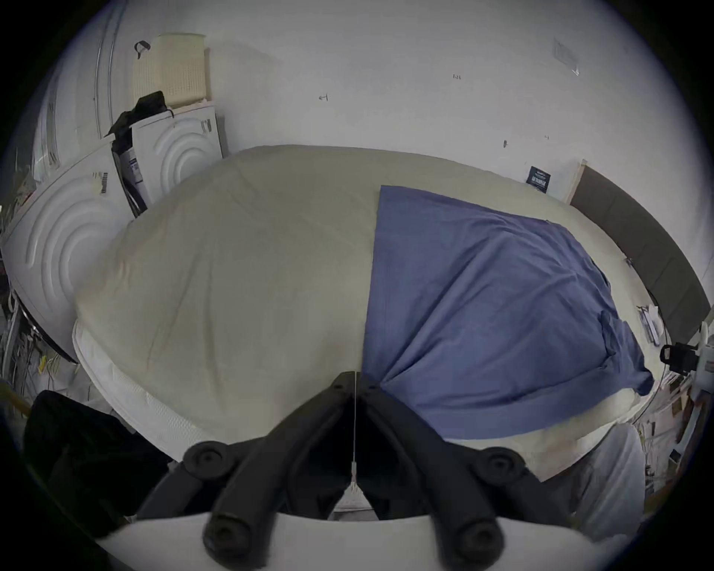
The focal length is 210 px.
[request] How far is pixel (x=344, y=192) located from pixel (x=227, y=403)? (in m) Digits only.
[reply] 0.436
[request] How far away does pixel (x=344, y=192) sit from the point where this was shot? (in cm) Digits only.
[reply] 43.6
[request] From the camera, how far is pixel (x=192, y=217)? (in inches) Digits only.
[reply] 14.6
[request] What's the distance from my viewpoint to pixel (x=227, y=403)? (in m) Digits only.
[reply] 0.162
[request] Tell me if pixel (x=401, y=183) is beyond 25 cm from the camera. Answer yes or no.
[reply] yes
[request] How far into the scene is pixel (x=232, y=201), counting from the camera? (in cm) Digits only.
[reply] 41.0
